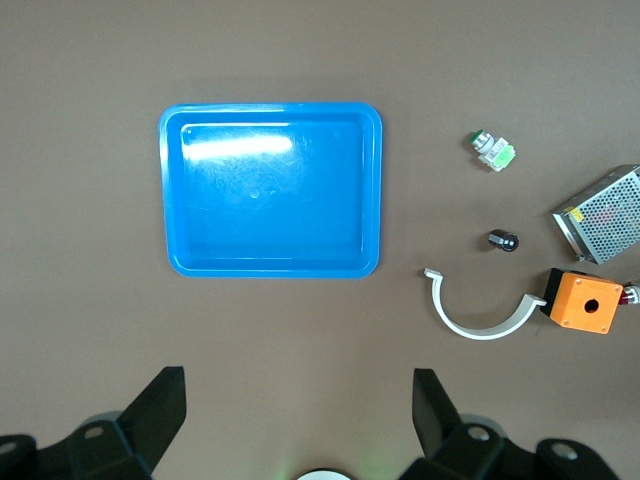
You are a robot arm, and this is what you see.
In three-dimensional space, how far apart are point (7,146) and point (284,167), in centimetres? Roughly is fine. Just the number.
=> 44
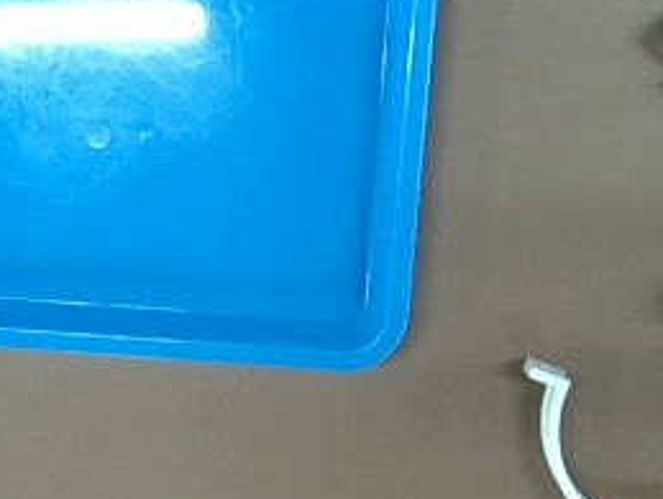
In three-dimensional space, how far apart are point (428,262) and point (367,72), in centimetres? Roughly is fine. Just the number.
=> 12
